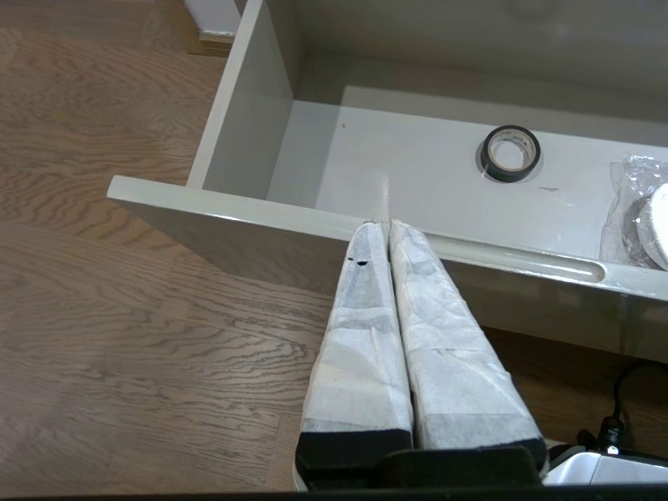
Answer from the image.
The width across the black tape roll works out to 7 centimetres.
The black tape roll sits 53 centimetres from the camera.
